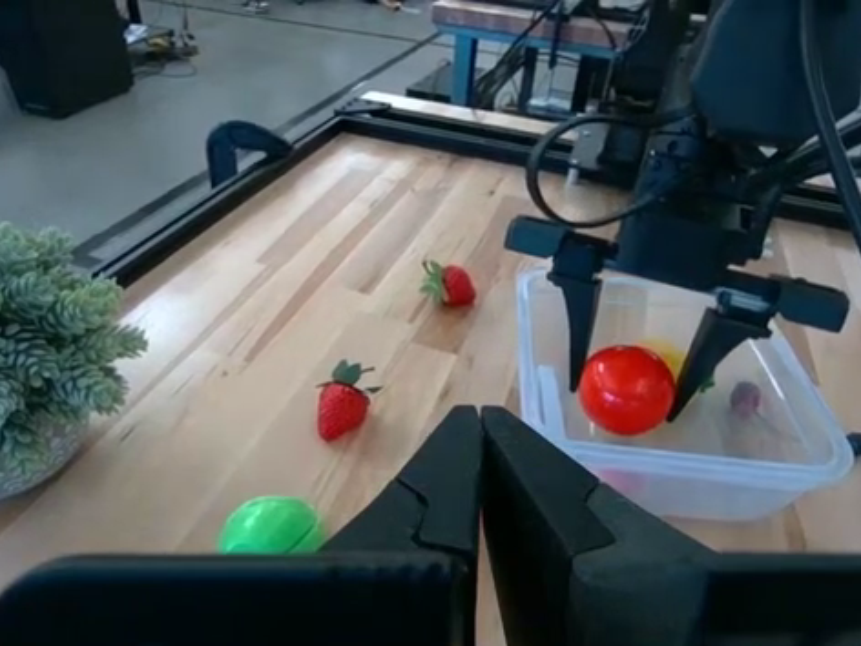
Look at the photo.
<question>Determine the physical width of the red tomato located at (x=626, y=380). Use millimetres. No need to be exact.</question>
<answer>53mm.</answer>
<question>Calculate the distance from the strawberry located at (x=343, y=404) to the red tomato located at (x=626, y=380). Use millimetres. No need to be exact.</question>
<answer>171mm.</answer>
